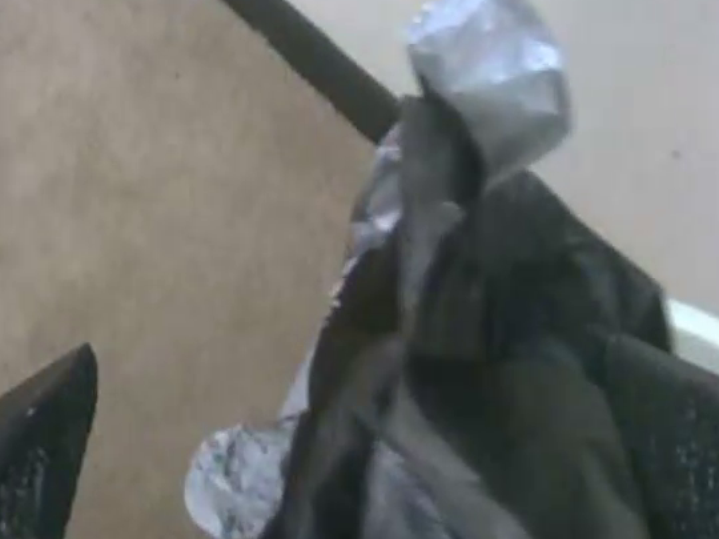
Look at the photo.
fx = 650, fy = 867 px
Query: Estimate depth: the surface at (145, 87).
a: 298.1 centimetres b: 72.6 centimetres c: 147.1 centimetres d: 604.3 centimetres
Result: b: 72.6 centimetres
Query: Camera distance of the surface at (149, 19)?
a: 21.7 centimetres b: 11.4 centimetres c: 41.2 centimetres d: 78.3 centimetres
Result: d: 78.3 centimetres
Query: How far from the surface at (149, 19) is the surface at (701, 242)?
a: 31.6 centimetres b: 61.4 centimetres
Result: b: 61.4 centimetres
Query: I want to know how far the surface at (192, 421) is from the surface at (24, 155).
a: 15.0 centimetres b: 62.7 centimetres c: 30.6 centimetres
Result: c: 30.6 centimetres
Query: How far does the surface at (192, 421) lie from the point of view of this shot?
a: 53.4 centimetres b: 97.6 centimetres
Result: a: 53.4 centimetres
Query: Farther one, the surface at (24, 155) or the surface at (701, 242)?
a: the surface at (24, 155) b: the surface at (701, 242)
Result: a: the surface at (24, 155)
